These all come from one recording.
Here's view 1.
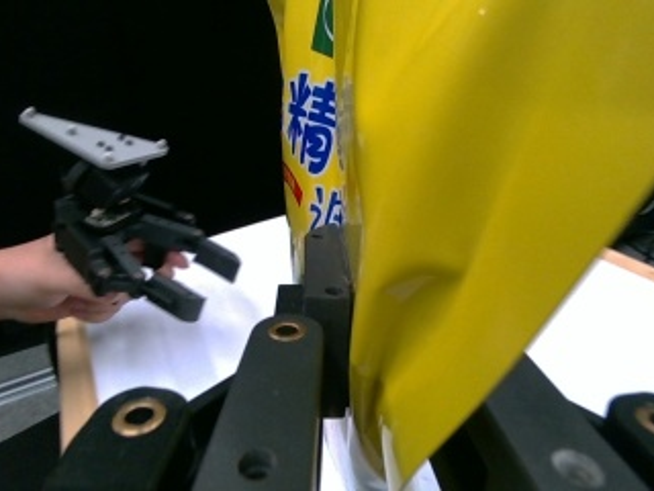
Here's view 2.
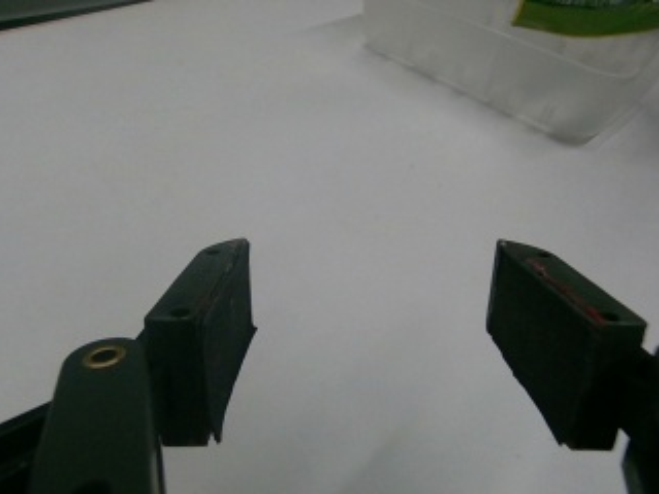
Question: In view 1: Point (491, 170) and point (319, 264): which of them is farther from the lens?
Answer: Point (319, 264), I'd say.

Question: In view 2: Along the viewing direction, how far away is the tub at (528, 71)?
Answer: Its depth is about 349 mm.

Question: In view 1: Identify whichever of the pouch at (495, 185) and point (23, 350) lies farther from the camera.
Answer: I think point (23, 350).

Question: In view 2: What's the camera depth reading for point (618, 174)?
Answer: It's 329 mm away.

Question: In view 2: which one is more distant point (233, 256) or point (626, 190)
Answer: Point (626, 190) is deeper.

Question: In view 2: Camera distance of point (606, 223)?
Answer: I'd say 290 mm.

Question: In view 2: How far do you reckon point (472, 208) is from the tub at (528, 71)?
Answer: Looks like 142 mm.

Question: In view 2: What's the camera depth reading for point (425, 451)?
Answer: Somewhere near 187 mm.

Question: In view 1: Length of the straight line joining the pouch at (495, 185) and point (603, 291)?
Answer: Around 465 mm.

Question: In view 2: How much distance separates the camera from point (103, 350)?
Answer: Roughly 66 mm.

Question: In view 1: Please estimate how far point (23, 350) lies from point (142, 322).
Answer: Approximately 1105 mm.

